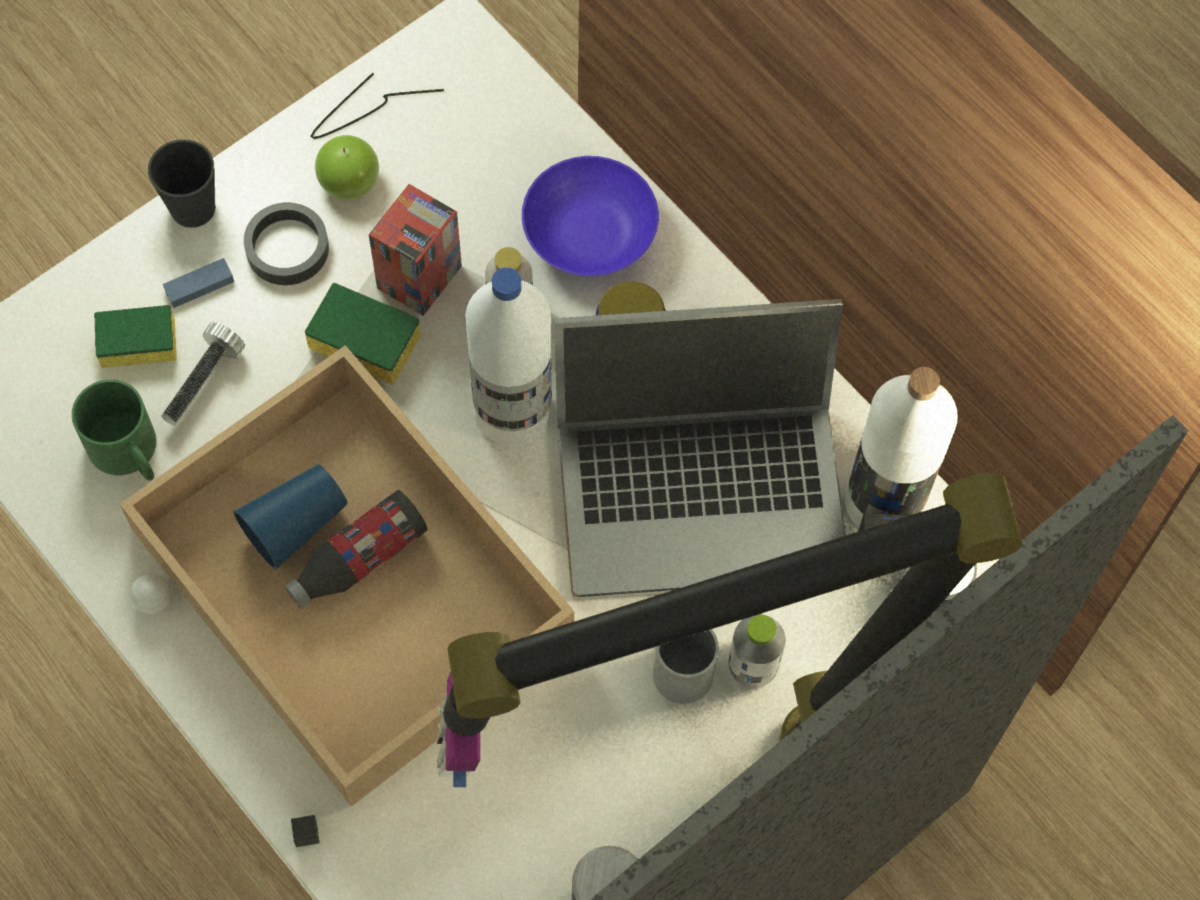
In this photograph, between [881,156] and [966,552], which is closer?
[966,552]

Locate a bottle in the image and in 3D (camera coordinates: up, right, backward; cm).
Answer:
(756, 650), at (-20.7, 16.2, -237.8)

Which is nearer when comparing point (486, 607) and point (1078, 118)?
point (1078, 118)

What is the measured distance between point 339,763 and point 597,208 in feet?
2.37

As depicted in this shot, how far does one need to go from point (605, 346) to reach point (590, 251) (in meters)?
0.25

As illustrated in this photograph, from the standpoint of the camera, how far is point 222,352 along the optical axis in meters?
2.58

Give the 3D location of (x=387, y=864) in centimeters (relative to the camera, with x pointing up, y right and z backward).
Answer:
(-42.9, -22.0, -237.7)

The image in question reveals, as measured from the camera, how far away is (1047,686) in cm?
322.8

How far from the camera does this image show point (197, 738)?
2.43 m

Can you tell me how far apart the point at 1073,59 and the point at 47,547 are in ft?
6.34

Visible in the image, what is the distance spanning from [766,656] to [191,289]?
31.12 inches

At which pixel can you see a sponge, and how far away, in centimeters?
(364, 331), 257.7 centimeters

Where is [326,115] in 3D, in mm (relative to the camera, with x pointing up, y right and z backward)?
(399, -326, -2738)

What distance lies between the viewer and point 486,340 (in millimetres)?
2349

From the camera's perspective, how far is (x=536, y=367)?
2407 mm

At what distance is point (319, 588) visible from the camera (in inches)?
96.49

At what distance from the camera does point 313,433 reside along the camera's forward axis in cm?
256.6

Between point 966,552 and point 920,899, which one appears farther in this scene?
point 920,899

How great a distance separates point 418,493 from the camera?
2.54 metres
